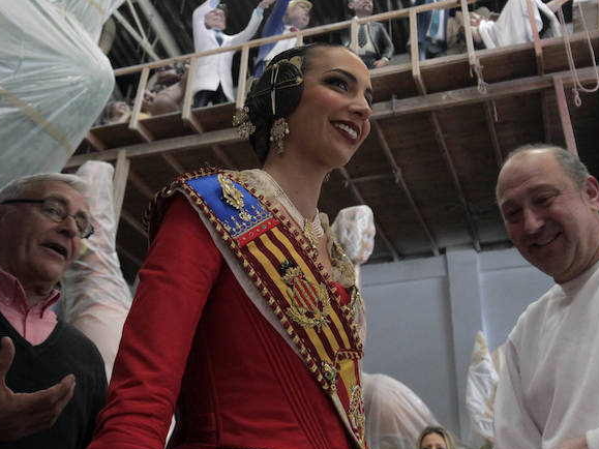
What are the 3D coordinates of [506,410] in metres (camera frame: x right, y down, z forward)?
(0.52, 0.46, 1.94)

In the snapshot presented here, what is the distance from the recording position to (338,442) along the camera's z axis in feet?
4.25

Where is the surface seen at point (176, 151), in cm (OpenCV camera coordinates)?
(-142, -84, 878)

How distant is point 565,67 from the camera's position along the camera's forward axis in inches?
301

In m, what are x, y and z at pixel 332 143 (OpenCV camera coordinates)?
(0.07, -0.17, 1.56)

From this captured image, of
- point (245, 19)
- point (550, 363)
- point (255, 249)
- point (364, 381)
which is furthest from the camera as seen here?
point (245, 19)

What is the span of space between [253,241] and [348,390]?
32 centimetres

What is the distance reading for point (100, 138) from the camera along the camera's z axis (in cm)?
888

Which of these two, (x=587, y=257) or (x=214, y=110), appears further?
(x=214, y=110)

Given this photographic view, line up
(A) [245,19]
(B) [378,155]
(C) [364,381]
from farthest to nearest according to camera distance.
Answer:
(A) [245,19] → (B) [378,155] → (C) [364,381]

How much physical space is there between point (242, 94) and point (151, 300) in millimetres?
7171

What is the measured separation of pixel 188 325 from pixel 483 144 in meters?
7.78

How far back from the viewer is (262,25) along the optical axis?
12464 mm

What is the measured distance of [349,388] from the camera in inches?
54.4

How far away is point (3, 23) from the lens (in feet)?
11.0

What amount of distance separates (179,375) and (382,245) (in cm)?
945

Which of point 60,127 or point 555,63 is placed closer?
point 60,127

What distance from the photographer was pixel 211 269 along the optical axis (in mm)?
1307

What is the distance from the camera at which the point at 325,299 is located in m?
1.39

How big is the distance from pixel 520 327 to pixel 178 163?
7326mm

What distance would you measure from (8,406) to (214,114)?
7142 millimetres

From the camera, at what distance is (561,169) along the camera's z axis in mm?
1977
